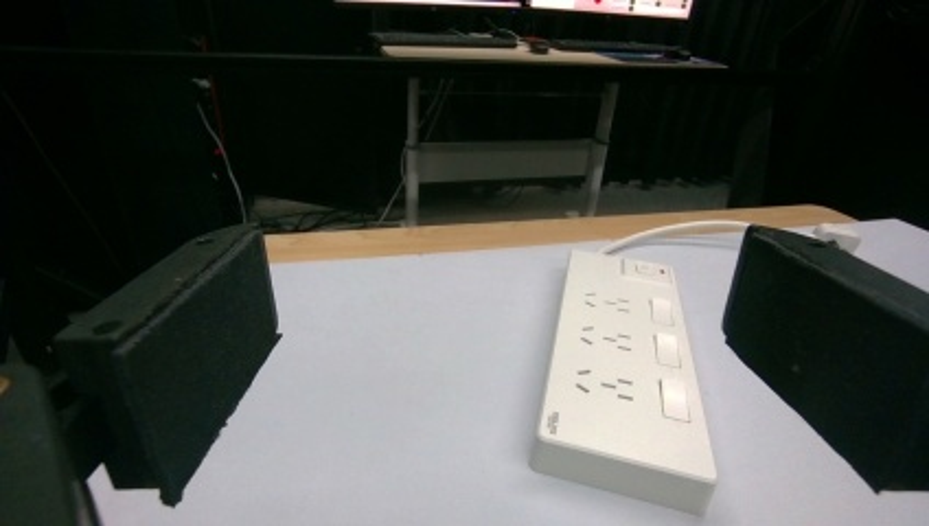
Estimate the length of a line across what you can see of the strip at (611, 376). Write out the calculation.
Physical size ≈ 8.5 cm
Opposite edges: (548, 364), (697, 393)
Size in the image = sqrt((697 - 548)^2 + (393 - 364)^2) = 152 px
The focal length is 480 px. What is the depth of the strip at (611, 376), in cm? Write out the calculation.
Depth = focal length * physical size / size in the image = 480 * 8.5 / 152 = 26.8 cm
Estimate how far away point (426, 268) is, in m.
0.424
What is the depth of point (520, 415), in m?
0.280
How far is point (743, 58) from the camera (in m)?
2.110
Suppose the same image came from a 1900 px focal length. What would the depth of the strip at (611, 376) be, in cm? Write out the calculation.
Depth = focal length * physical size / size in the image = 1900 * 8.5 / 152 = 106.2 cm
